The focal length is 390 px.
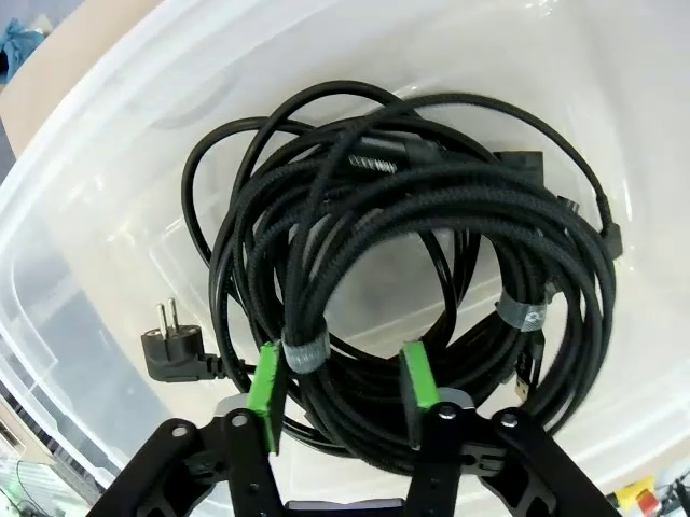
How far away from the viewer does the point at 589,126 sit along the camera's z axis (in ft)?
0.527

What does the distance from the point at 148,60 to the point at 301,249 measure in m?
0.072

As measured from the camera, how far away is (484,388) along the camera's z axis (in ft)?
0.465

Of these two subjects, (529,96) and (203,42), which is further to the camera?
(529,96)

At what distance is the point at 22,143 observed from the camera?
19.7 centimetres

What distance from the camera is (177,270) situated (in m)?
0.216

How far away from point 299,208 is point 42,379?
0.154 metres

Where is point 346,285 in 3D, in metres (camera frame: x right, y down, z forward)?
(0.002, 0.011, 0.211)

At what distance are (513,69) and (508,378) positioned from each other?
0.137 metres

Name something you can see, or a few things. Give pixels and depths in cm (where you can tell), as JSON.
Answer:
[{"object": "chunky power plug", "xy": [173, 351], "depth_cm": 19.9}, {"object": "cables", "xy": [431, 205]}, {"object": "clear plastic bin", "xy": [98, 161]}]

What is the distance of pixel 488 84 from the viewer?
0.159 metres

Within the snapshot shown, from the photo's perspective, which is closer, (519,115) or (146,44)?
(146,44)

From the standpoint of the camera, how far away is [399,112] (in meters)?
0.143

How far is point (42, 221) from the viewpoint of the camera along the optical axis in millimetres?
122

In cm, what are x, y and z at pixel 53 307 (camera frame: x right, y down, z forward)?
(-15.2, 2.2, 16.5)

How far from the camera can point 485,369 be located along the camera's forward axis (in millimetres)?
142

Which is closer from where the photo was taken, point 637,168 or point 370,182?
point 370,182

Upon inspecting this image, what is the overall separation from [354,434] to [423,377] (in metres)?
0.038
